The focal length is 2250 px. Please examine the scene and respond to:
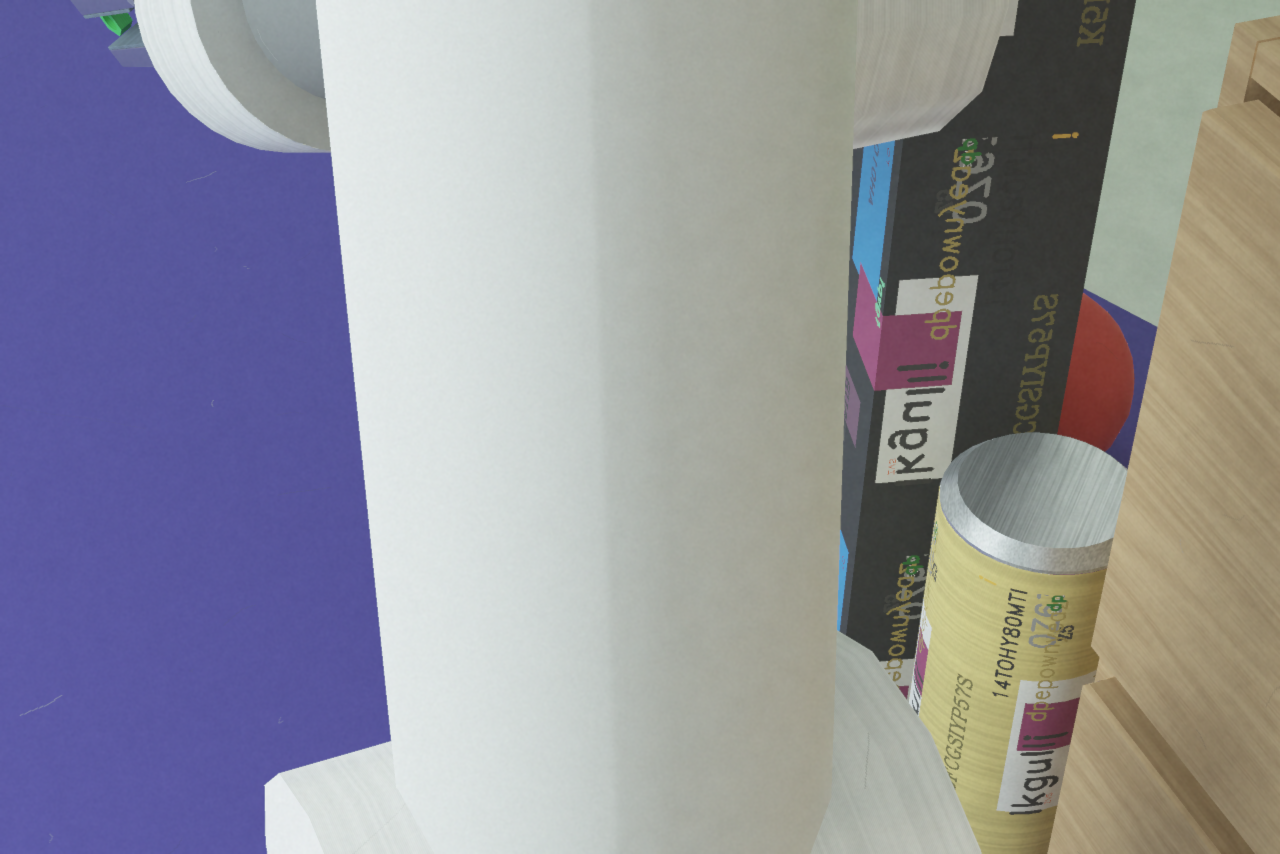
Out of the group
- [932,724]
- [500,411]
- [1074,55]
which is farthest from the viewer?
[932,724]

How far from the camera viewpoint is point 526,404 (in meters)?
0.304

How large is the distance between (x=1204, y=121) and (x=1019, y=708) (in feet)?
0.687

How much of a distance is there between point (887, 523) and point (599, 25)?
0.359 meters

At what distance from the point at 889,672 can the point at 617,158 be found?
39.2cm

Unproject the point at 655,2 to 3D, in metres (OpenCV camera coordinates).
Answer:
(0.002, -0.052, 0.274)

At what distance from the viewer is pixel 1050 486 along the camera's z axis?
56.1cm

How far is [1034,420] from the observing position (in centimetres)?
60.2

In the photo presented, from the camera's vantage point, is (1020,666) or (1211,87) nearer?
(1020,666)

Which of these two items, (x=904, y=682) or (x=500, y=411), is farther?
(x=904, y=682)

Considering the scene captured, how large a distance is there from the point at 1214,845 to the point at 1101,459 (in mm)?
136

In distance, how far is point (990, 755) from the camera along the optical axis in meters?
0.584

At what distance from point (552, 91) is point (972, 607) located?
0.308m

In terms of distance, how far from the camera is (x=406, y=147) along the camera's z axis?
29.2 centimetres

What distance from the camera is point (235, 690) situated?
0.685m

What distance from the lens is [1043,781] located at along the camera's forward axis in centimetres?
58.9

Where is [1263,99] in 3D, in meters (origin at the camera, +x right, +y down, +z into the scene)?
(0.115, -0.060, 0.414)

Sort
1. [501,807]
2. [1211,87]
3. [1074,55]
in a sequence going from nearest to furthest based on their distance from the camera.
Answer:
[501,807] < [1074,55] < [1211,87]

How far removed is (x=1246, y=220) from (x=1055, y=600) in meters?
0.168

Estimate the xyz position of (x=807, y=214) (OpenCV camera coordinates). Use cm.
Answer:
(2.3, -2.9, 30.3)

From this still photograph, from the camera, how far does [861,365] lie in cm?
59.9

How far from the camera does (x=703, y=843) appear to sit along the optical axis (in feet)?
1.144

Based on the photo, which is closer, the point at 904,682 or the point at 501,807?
the point at 501,807
